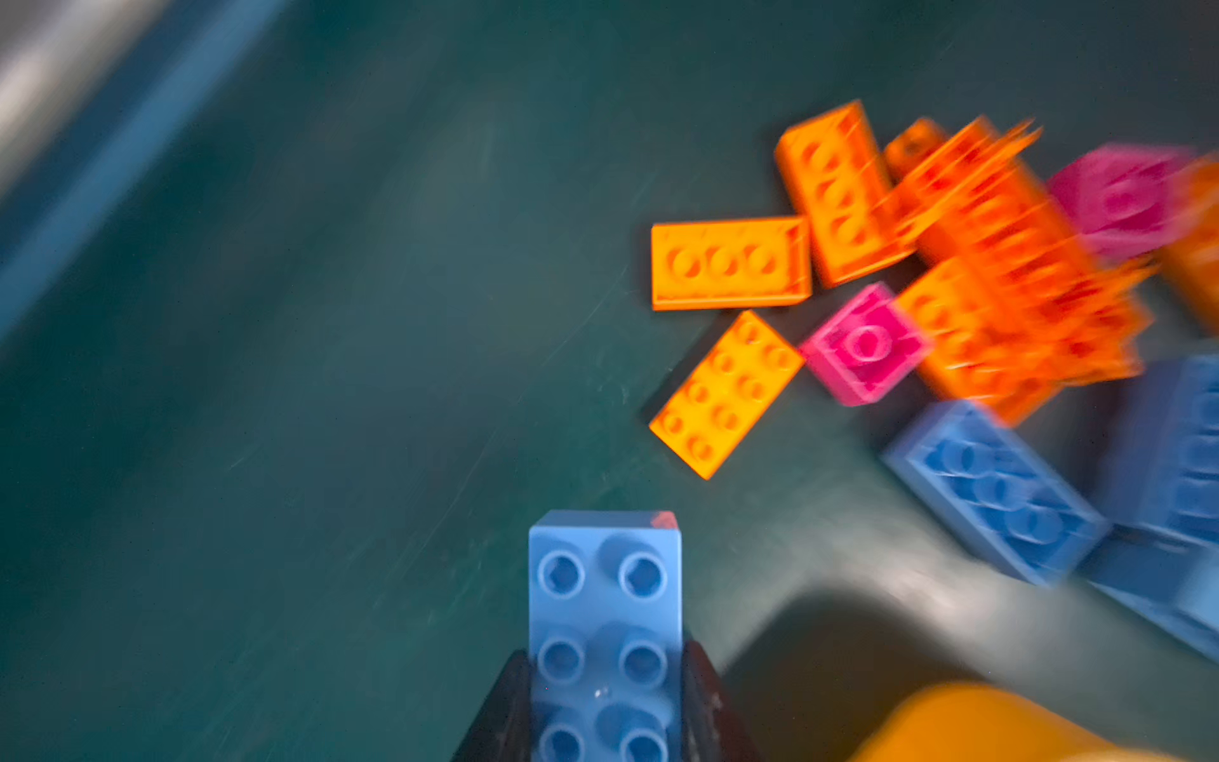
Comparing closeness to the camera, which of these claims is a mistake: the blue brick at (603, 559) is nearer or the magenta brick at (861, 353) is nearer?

the magenta brick is nearer

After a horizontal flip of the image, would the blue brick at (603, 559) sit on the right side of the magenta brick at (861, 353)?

yes

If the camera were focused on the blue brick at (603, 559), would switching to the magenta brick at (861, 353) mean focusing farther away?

yes

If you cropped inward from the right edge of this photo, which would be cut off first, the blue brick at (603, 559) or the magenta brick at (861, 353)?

the magenta brick

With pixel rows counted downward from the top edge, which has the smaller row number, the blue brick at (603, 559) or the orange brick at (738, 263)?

the orange brick

